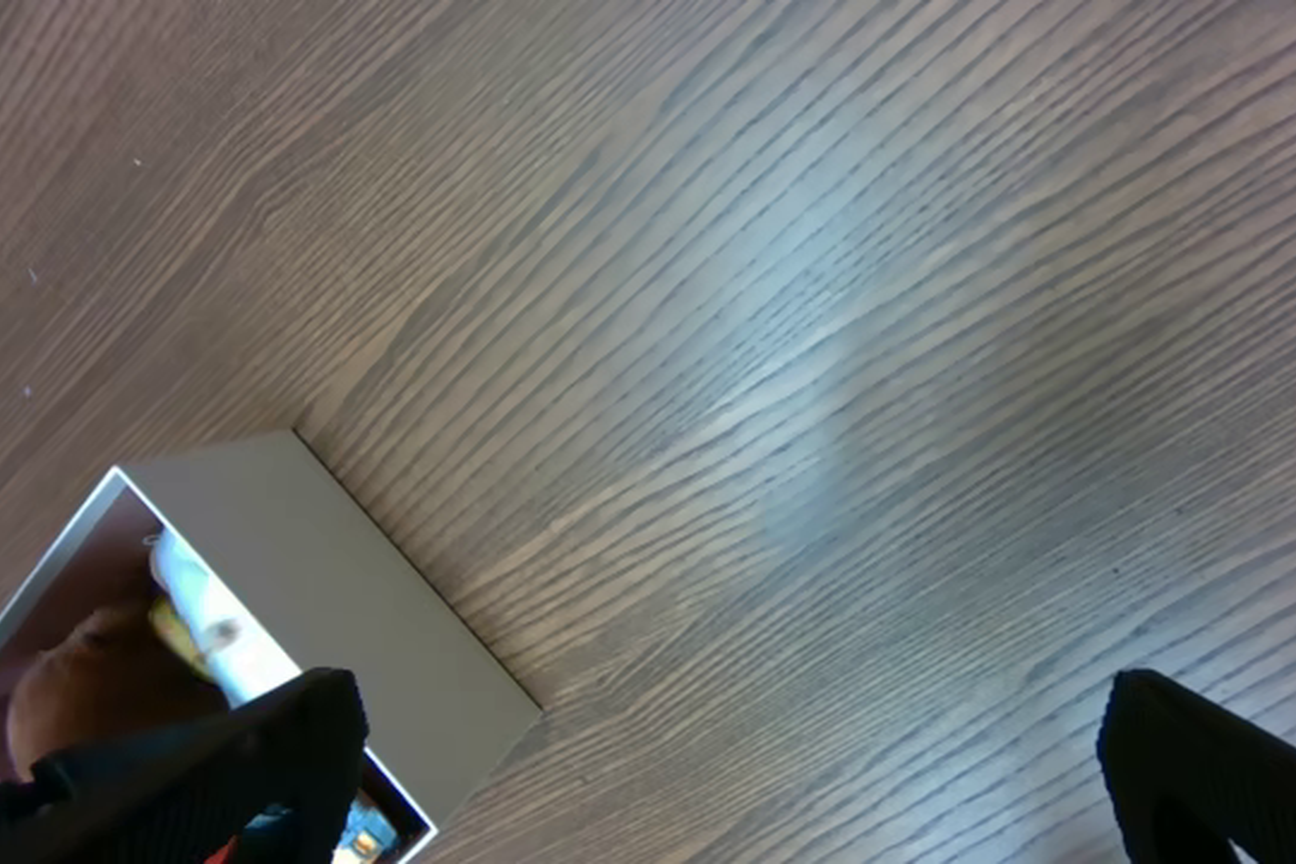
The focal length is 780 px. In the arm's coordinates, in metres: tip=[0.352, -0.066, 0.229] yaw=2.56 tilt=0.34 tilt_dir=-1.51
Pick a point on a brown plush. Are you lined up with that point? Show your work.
Brown plush: at (106, 687)
Where the gripper would land: (841, 423)
Offset right in the image ≈ -0.327 m
Offset up in the image ≈ -0.125 m
Image right, in the arm's axes = (cos(yaw), sin(yaw)) = (cos(2.56), sin(2.56)) = (-0.836, 0.549)
Image up, in the arm's axes = (-sin(yaw), cos(yaw)) = (-0.549, -0.836)
Move = offset right * image right + offset up * image up = -0.327 * (-0.836, 0.549) + (-0.125) * (-0.549, -0.836) = (0.342, -0.075) m
Target = tip + move = (0.352, -0.066) + (0.342, -0.075) = (0.694, -0.141) m
Length of the move = sqrt(0.342^2 + (-0.075)^2) = 0.350 m
Lined up (within 0.02 m)? 0.350 >= 0.02, so no
